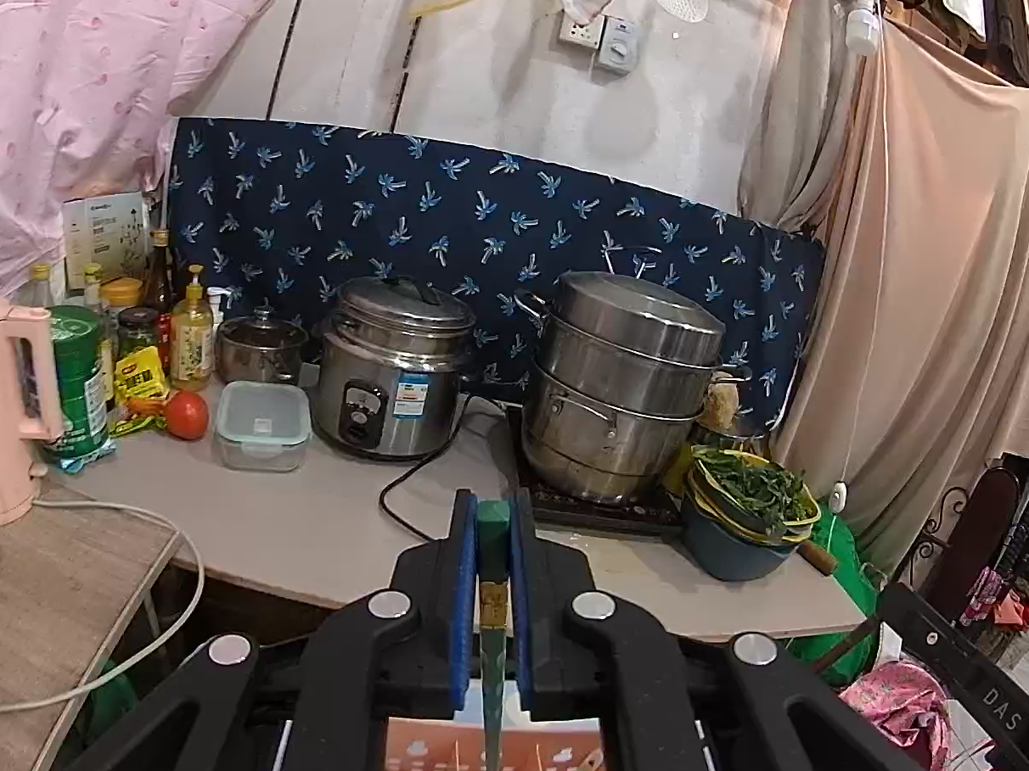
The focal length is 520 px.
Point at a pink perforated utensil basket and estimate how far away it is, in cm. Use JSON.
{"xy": [436, 760], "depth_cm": 32.8}
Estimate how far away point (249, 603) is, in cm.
62.8
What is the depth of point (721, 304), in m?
1.054
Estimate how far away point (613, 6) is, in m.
0.937
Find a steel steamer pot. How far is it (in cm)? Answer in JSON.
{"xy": [629, 354], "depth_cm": 69.1}
